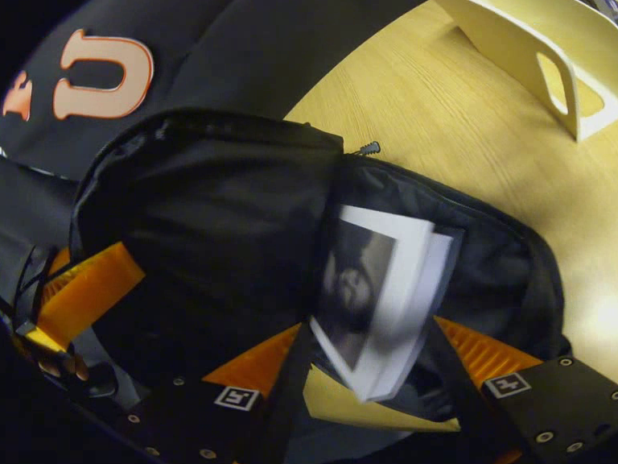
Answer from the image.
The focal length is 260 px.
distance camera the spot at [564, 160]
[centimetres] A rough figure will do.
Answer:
I'd estimate 14 centimetres.
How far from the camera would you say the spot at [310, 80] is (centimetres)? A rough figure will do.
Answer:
I'd say 53 centimetres.
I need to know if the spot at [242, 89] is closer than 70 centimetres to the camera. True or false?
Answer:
true
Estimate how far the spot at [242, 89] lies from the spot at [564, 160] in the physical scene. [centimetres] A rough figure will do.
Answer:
Around 64 centimetres.
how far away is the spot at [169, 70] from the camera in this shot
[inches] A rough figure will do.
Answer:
About 15 inches from the camera.
